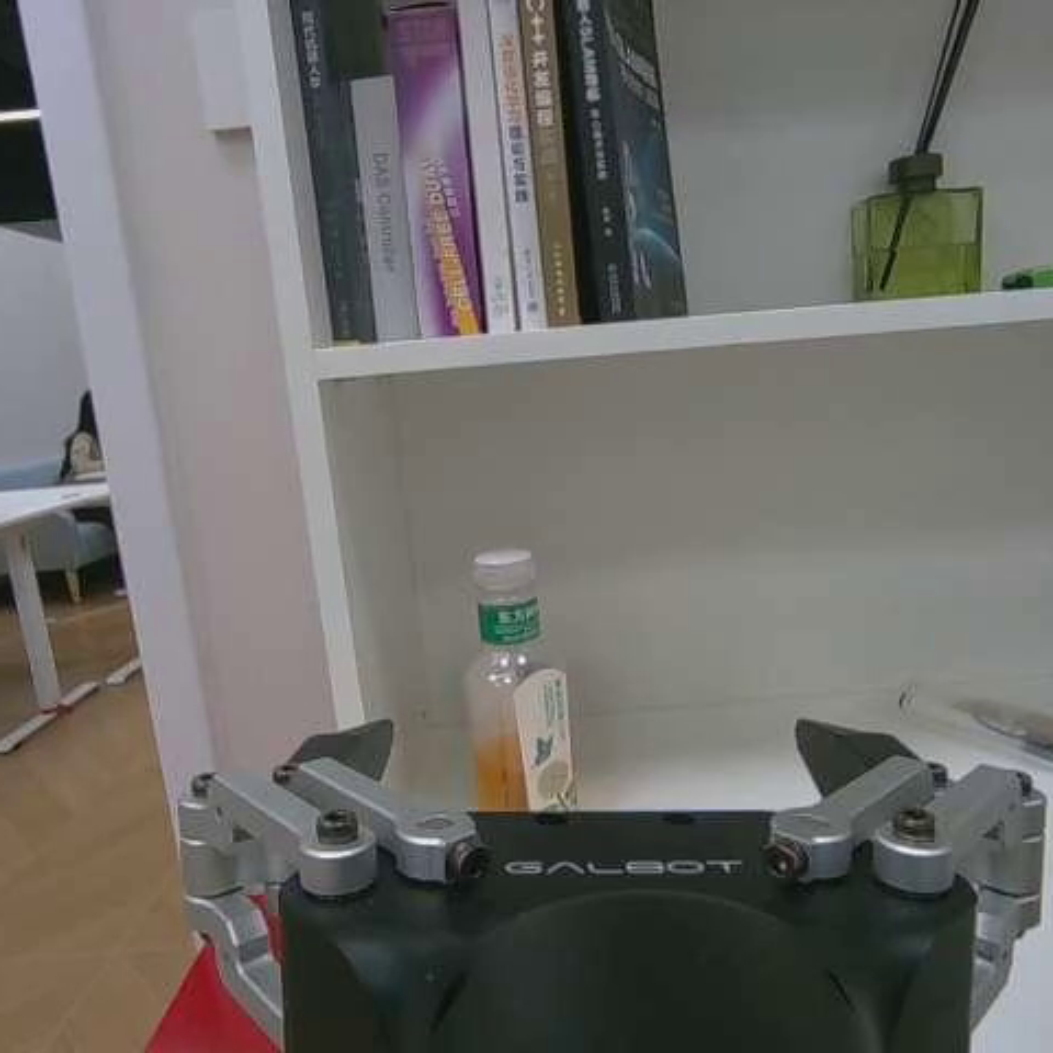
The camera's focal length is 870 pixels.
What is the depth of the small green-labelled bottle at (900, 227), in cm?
66.8
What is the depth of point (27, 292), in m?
5.16
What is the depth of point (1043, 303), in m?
0.47
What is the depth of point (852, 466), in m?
0.76
